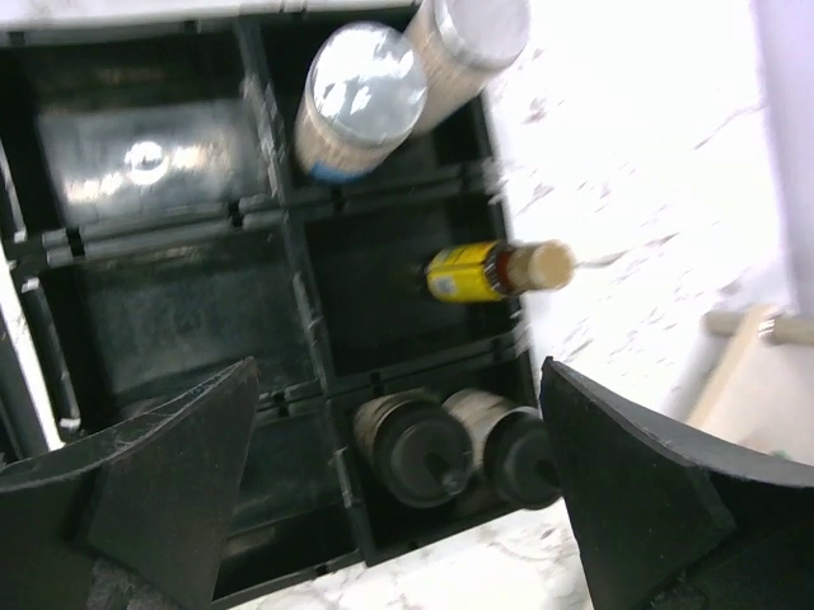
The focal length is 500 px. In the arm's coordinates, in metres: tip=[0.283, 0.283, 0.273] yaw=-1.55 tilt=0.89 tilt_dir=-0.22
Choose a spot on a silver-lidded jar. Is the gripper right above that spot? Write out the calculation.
Silver-lidded jar: pixel (365, 85)
Going straight down, the gripper lands at: (322, 336)
Gap right in the picture: about 0.012 m
Gap up in the picture: about 0.127 m
Picture right, in the arm's axes = (cos(yaw), sin(yaw)) = (cos(-1.55), sin(-1.55)) = (0.021, -1.000)
Picture up, in the arm's axes = (-sin(yaw), cos(yaw)) = (1.000, 0.021)
Move = gap right * picture right + gap up * picture up = 0.012 * (0.021, -1.000) + 0.127 * (1.000, 0.021) = (0.127, -0.009) m
New position = tip + move = (0.283, 0.283) + (0.127, -0.009) = (0.410, 0.274) m
Distance to move = sqrt(0.127^2 + (-0.009)^2) = 0.127 m
Lined up (within 0.02 m)? 0.127 >= 0.02, so no
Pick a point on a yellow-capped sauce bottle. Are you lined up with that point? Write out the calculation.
Yellow-capped sauce bottle: pixel (501, 270)
Going straight down, the gripper lands at: (322, 336)
Gap right in the picture: about 0.104 m
Gap up in the picture: about 0.041 m
Picture right, in the arm's axes = (cos(yaw), sin(yaw)) = (cos(-1.55), sin(-1.55)) = (0.021, -1.000)
Picture up, in the arm's axes = (-sin(yaw), cos(yaw)) = (1.000, 0.021)
Move = gap right * picture right + gap up * picture up = 0.104 * (0.021, -1.000) + 0.041 * (1.000, 0.021) = (0.043, -0.103) m
New position = tip + move = (0.283, 0.283) + (0.043, -0.103) = (0.326, 0.180) m
Distance to move = sqrt(0.043^2 + (-0.103)^2) = 0.112 m
Lined up (within 0.02 m)? 0.112 >= 0.02, so no
